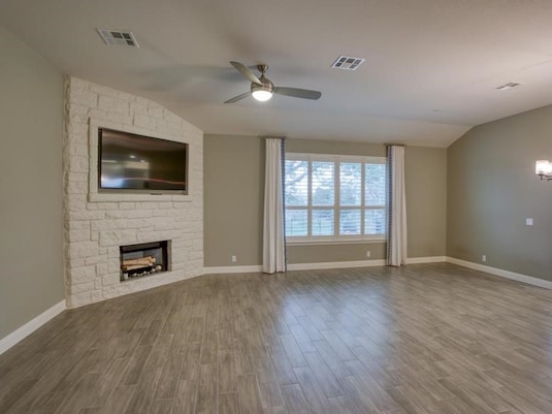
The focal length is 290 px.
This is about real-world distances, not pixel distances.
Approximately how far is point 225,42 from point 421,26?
6.14 feet

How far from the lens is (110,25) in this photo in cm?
273

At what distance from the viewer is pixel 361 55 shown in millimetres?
3089

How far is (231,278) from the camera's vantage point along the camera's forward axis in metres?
5.62

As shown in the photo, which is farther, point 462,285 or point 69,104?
point 462,285

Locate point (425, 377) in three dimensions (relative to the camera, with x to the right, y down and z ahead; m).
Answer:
(1.26, 1.42, 2.36)

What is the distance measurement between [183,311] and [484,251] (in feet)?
19.5

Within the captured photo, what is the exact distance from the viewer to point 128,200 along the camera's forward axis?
4.62 meters

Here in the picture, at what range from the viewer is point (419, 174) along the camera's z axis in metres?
6.80

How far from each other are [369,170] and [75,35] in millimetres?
5591

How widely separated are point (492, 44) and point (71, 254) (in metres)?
5.57

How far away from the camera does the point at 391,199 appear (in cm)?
650

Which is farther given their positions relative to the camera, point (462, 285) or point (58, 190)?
point (462, 285)

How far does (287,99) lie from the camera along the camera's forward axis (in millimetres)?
4620

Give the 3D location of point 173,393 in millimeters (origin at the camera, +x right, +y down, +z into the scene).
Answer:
(-769, 1422, 2273)

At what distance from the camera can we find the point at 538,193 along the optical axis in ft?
15.7

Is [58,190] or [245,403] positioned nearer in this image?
[245,403]

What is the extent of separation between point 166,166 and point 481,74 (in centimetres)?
489

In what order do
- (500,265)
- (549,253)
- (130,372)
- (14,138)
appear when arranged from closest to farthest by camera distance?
1. (130,372)
2. (14,138)
3. (549,253)
4. (500,265)

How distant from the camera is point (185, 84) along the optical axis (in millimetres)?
4073

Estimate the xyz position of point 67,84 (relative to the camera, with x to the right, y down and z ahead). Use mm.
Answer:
(-2730, -1621, 3972)

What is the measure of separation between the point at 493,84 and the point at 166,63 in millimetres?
4288

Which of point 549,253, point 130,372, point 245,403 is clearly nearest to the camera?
point 245,403
